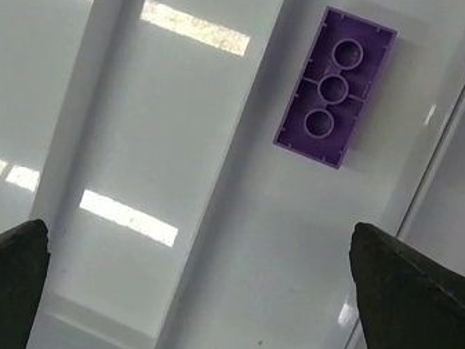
- If a perception system reported the purple plastic brick at (x=351, y=46)'s side relative to the gripper in the camera view with left and right swapped by a bug, which side would it report, right or left?
- left
- In which direction, left or right, would the purple plastic brick at (x=351, y=46) travel across the frame if it were taken away from the middle?
- right
- From the viewpoint of someone looking back toward the camera, is the white tray at (x=100, y=7) on their right or left?
- right
